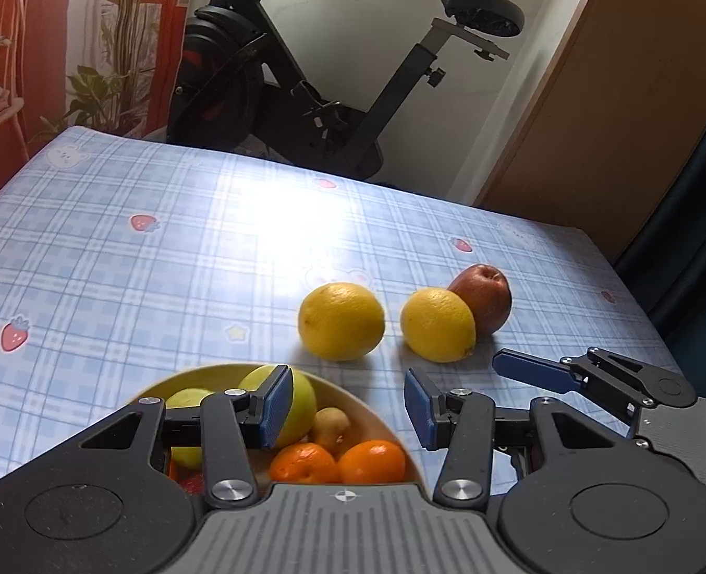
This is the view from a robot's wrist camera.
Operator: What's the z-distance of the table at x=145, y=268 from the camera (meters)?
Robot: Approximately 0.257 m.
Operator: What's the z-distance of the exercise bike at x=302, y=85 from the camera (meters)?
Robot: Approximately 0.702 m.
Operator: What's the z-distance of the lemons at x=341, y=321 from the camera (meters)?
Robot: Approximately 0.230 m.
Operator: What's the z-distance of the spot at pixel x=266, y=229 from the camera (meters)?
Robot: Approximately 0.331 m.
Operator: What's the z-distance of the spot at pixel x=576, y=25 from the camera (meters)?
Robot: Approximately 0.407 m.
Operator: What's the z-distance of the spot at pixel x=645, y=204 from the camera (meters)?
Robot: Approximately 0.533 m.
